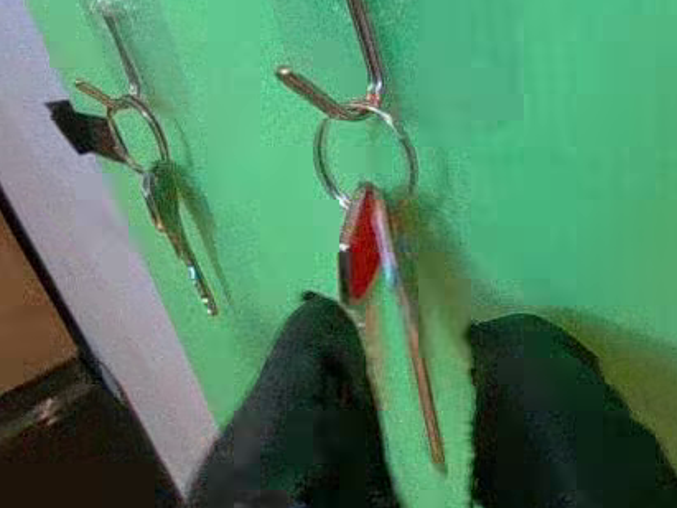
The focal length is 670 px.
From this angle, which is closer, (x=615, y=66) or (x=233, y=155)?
(x=615, y=66)

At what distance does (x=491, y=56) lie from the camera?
87mm

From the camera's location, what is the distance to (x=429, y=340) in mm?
127

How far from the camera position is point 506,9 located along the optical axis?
0.268ft

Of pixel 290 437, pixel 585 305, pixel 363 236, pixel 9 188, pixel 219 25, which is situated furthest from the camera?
pixel 9 188

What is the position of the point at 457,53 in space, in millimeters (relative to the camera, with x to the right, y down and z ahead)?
(16, -27, 91)

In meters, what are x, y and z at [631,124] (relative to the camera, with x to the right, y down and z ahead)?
(0.034, -0.015, 0.076)

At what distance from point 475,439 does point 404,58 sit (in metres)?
0.056

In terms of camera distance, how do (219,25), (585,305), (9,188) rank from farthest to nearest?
(9,188)
(219,25)
(585,305)

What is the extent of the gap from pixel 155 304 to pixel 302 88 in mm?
241

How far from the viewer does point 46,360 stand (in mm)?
658

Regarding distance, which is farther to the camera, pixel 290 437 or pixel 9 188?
pixel 9 188

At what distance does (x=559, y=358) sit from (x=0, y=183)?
1.967ft

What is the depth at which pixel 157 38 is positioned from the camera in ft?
0.539

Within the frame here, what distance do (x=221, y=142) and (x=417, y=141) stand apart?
2.85 inches

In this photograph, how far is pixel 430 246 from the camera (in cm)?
11.4

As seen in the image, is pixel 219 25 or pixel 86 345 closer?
pixel 219 25

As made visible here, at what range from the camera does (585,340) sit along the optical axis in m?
0.096

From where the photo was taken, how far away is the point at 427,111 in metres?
0.100

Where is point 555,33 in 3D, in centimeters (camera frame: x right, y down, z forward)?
(2.6, -2.6, 7.8)

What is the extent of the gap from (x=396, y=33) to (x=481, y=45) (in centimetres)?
1.5

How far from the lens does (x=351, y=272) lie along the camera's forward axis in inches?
4.45

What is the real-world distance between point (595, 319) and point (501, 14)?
0.143ft
